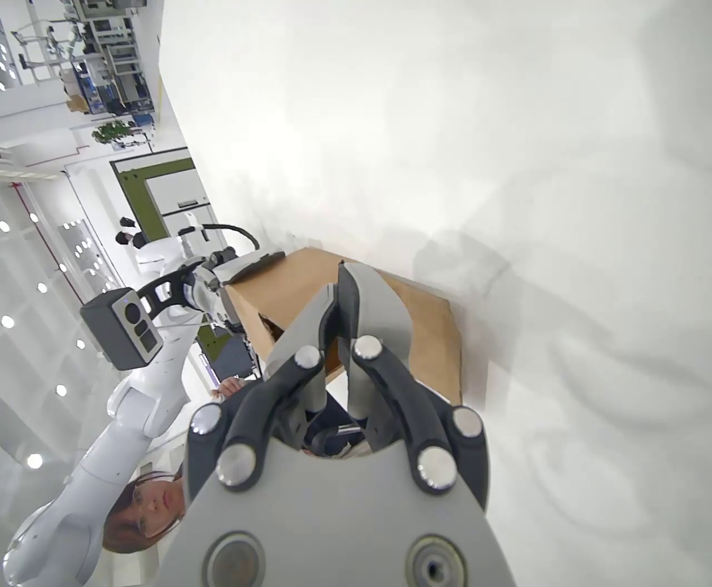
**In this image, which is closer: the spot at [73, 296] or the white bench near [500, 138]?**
white bench near [500, 138]

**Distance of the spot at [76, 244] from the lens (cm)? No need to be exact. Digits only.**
521

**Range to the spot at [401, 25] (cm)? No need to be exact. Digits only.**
10

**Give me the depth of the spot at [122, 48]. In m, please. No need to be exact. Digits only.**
3.37

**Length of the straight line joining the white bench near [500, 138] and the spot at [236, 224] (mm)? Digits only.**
462

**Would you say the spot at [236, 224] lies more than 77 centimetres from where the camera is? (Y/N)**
N.

